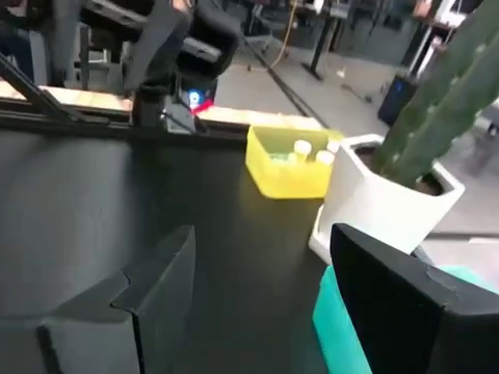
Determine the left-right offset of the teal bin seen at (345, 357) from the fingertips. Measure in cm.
right by 8.0
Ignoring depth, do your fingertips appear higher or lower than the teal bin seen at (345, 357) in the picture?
higher
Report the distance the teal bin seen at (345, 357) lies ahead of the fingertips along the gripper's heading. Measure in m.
0.118
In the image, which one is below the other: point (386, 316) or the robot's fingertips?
point (386, 316)
